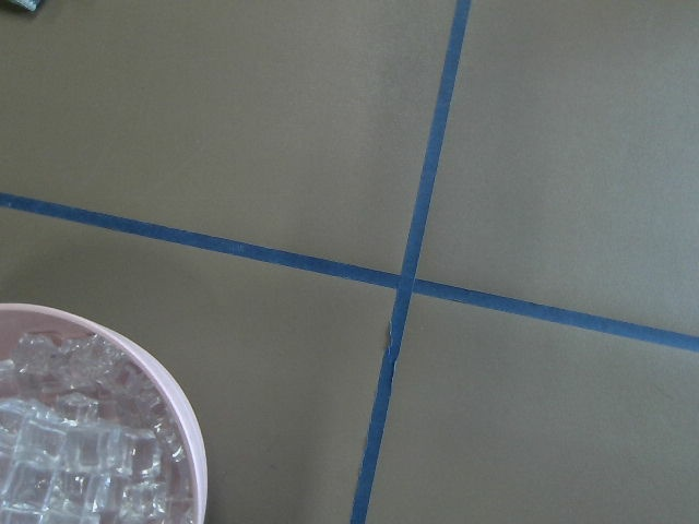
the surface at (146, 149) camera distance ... 365 mm
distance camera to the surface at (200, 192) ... 360 mm
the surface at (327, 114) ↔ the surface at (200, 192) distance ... 107 mm
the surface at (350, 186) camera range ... 359 mm
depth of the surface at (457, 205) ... 356 mm
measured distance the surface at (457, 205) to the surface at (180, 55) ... 231 mm
